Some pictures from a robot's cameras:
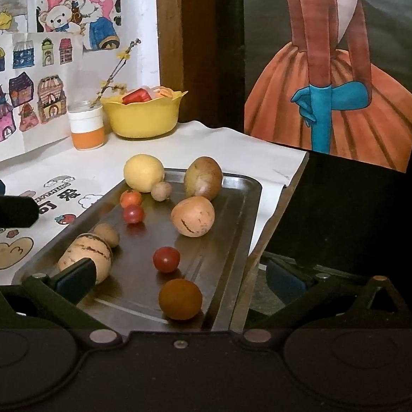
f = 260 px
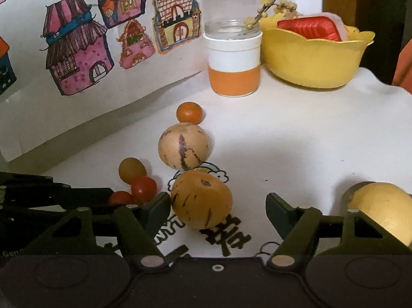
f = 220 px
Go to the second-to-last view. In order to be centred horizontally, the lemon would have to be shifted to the right.
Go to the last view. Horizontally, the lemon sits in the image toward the right.
